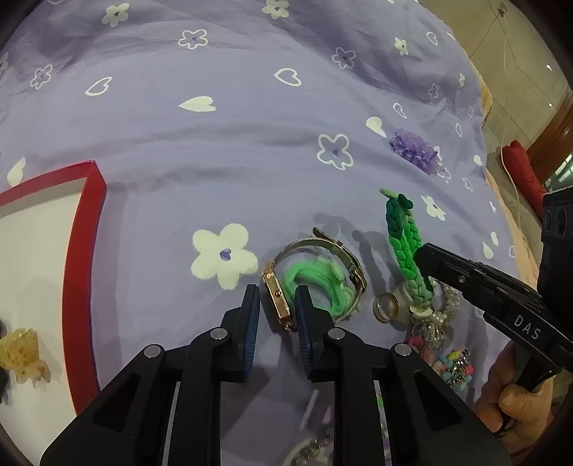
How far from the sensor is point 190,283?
121mm

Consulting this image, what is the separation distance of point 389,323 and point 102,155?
0.27 meters

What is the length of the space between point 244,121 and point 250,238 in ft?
0.38

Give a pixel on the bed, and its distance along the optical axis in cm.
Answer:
(215,161), 15.9 cm

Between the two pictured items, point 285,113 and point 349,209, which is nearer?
point 349,209

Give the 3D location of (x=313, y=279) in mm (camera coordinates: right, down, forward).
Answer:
(22, 26, 130)

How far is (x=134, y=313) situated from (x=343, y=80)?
39.1cm

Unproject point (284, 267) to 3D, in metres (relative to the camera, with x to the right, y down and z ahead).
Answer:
(0.005, 0.021, 0.140)

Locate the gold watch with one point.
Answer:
[277, 299]

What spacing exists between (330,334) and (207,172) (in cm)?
13.5

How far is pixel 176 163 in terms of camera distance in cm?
15.0

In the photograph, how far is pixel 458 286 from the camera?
0.11 m

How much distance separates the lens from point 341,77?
27.9 centimetres

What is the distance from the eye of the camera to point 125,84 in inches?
6.28

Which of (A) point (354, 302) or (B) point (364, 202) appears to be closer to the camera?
(A) point (354, 302)

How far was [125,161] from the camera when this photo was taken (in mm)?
141

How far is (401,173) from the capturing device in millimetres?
223

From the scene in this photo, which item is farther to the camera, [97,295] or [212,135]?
[212,135]

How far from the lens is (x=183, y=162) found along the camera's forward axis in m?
0.15
